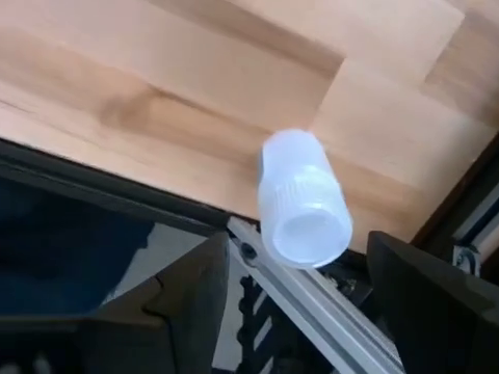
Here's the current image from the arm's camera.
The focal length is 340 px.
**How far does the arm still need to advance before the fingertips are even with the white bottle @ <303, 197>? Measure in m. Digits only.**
0.015

